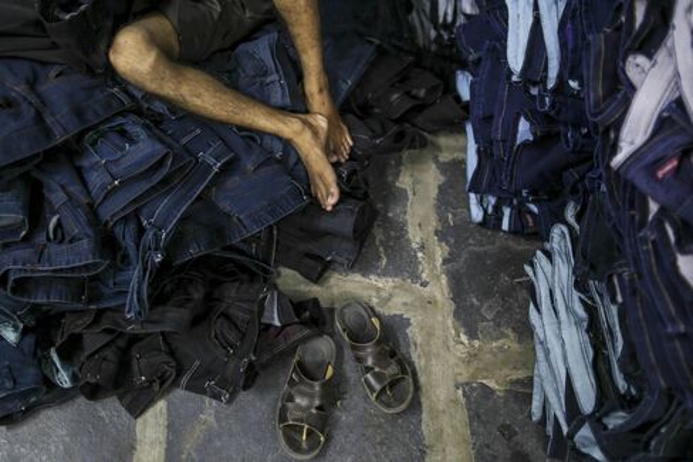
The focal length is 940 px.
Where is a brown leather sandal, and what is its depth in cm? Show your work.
Pixel: (307, 400)
Edge pixels: (296, 458), (320, 337)
Size in the image = sqrt((320 - 296)**2 + (458 - 337)**2) = 123 px
Real size ~ 26.5 cm
Depth = focal length * real size / size in the image = 940 * 26.5 / 123 = 202.5 cm
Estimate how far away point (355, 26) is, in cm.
229.3
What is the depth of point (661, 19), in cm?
158.2
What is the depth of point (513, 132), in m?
2.029
